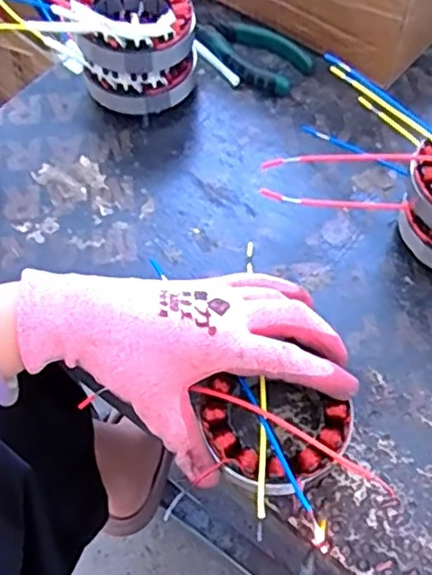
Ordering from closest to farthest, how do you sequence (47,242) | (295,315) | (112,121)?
(295,315)
(47,242)
(112,121)

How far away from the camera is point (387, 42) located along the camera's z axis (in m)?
0.509

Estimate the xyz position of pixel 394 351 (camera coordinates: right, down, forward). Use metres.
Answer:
(0.117, 0.043, 0.414)

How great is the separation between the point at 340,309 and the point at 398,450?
0.103 meters

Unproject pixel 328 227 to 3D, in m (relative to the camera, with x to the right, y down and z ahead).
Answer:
(0.081, -0.041, 0.467)

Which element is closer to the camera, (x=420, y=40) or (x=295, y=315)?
(x=295, y=315)

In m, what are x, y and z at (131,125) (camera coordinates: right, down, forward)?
(-0.064, -0.122, 0.526)

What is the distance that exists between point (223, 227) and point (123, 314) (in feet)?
0.527

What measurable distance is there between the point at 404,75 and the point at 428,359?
26.0cm

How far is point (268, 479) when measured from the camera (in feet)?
1.106

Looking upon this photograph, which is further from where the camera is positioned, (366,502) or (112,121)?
(112,121)

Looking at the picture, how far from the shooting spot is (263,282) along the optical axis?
0.389 m

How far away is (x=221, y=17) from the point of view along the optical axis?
580 millimetres

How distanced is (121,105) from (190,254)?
0.460 ft

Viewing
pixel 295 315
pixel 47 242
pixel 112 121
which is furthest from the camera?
pixel 112 121

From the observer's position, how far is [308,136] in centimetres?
50.7

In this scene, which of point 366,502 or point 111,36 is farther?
point 111,36

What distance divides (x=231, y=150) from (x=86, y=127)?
11.7 cm

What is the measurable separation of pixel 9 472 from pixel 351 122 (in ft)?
1.186

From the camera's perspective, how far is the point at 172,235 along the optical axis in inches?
18.48

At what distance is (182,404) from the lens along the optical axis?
34.3 cm

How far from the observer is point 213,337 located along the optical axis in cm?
33.4

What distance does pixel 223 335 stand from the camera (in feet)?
1.102
